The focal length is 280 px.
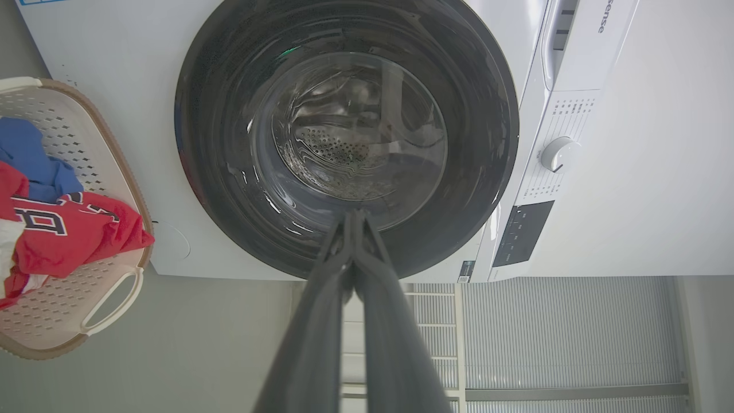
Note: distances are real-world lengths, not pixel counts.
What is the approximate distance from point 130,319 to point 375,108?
670 millimetres

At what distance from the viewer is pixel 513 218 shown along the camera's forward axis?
20.23 inches

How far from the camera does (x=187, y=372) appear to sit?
2.483 feet

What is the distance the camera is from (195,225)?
1.770 ft

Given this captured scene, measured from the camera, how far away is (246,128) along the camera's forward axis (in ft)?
1.39

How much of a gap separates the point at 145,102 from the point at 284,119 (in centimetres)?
20.4

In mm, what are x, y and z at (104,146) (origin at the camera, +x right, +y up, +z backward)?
(-370, 73, -386)

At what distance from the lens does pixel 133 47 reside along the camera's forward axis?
0.37 m

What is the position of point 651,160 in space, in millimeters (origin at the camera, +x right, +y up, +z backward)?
(499, 64, -469)

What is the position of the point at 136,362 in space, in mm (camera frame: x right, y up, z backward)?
(-502, -361, -591)

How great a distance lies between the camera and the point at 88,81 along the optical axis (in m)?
0.40

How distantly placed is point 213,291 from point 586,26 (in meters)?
1.08

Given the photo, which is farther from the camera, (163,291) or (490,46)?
(163,291)

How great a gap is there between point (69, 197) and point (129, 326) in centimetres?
36.7

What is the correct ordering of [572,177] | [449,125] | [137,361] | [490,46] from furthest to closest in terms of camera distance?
[137,361], [572,177], [449,125], [490,46]

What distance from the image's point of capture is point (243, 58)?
35.5 cm

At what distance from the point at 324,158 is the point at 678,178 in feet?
2.13

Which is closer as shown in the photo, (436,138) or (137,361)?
(436,138)

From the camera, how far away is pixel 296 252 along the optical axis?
0.50 metres

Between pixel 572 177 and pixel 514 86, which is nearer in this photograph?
pixel 514 86

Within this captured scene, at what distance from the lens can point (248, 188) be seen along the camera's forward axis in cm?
45.4

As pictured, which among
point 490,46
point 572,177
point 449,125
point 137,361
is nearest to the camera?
point 490,46

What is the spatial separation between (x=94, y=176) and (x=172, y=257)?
9.67 inches
